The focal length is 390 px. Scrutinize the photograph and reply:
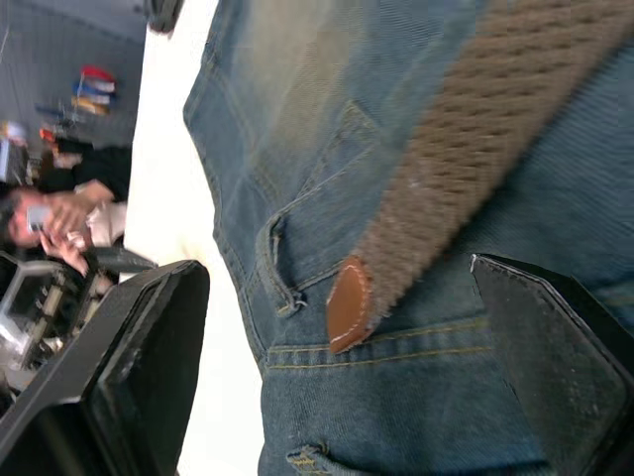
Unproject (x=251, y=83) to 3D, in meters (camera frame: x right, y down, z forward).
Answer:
(-0.051, -0.118, 0.303)

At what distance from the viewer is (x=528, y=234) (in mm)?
108

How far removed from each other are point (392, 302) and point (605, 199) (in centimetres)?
6.6

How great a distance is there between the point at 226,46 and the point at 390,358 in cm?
31.4

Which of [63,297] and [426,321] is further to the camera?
[63,297]

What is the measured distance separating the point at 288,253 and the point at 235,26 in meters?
0.23

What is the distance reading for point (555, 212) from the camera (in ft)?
0.34

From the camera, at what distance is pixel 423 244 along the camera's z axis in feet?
0.39

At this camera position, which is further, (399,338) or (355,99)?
(355,99)

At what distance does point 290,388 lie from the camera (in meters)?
0.19

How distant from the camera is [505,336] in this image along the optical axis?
8.7cm

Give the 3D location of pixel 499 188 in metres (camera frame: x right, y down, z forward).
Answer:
(0.053, -0.013, 0.111)

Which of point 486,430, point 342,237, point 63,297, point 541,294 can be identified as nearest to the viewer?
point 541,294

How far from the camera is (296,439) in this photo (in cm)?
18.4

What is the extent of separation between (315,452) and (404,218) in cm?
12.1

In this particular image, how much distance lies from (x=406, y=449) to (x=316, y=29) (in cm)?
22.2

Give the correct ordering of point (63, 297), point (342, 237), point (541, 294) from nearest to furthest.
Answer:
point (541, 294)
point (342, 237)
point (63, 297)

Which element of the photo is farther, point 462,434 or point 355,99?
point 355,99

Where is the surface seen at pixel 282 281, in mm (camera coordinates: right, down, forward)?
(-17, 24, 204)

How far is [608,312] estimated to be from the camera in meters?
0.07

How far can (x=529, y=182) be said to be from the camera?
106 millimetres

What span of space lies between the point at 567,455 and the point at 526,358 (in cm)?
1.8

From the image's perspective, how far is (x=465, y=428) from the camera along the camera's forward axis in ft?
0.36
